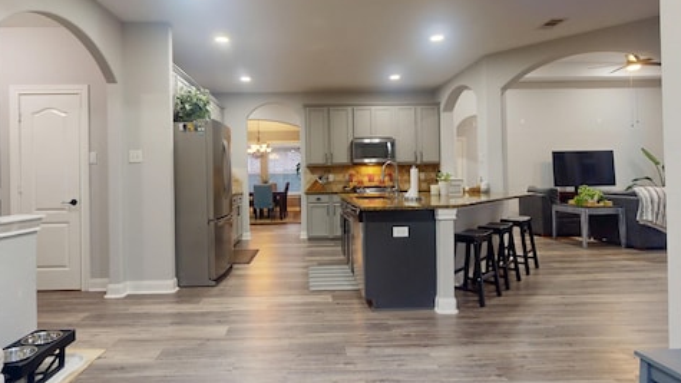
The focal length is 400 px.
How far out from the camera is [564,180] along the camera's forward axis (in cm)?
783

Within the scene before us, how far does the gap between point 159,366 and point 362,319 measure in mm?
1561

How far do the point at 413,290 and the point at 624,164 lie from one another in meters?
7.07

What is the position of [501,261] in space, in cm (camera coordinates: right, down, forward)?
(166, 72, 440)

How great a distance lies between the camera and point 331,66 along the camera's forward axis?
578cm

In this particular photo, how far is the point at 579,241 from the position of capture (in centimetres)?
701

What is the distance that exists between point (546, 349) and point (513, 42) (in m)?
3.68

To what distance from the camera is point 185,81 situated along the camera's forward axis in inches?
206

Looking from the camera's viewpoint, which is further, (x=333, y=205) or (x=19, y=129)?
(x=333, y=205)

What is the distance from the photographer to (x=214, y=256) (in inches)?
172

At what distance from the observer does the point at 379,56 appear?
211 inches

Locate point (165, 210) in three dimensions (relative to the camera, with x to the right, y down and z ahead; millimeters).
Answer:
(-1786, 185, 3994)

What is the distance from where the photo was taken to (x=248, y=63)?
547 centimetres

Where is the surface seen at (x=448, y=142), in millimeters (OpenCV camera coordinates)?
(1957, -917, 7573)

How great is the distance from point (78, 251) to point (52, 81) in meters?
1.81

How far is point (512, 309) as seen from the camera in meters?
3.64

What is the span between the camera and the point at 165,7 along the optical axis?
11.6 feet

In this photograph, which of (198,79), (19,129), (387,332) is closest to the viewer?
(387,332)

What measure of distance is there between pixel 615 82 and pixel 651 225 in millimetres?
3725

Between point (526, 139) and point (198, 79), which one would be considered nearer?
point (198, 79)

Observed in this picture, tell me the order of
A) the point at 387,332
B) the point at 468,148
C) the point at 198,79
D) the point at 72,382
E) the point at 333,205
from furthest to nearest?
1. the point at 468,148
2. the point at 333,205
3. the point at 198,79
4. the point at 387,332
5. the point at 72,382

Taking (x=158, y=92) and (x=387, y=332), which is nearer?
(x=387, y=332)

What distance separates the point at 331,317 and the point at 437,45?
3.49 m
